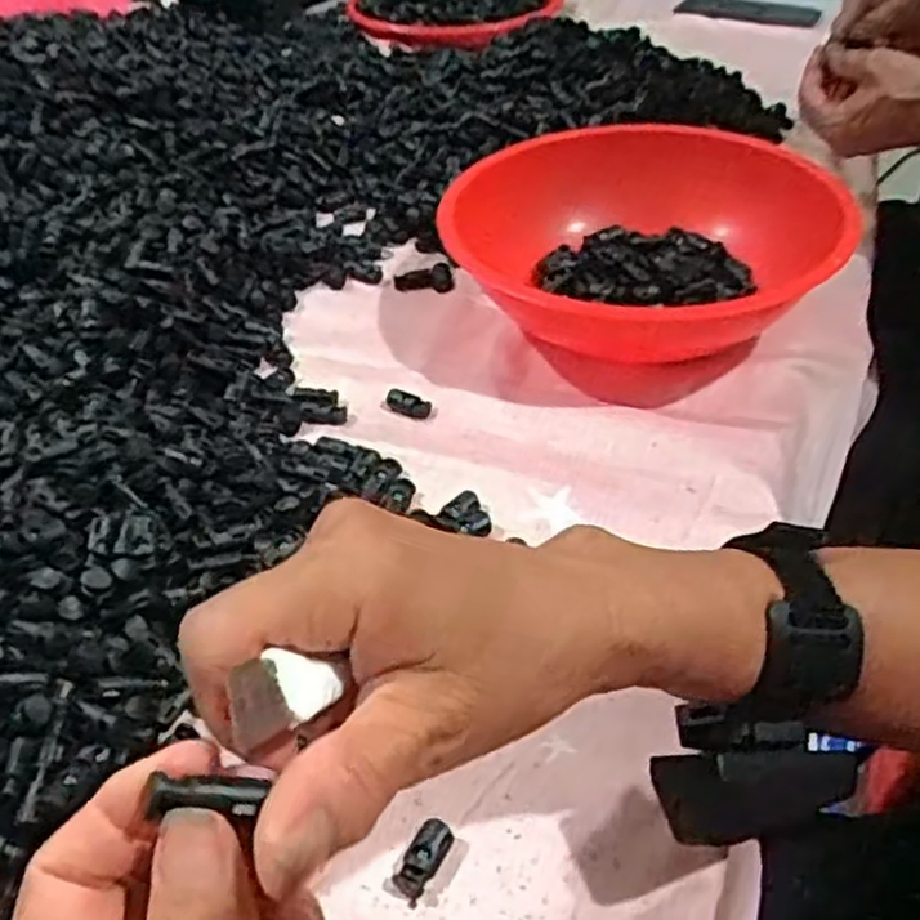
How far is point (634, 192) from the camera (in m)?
0.558
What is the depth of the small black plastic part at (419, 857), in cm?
34.4
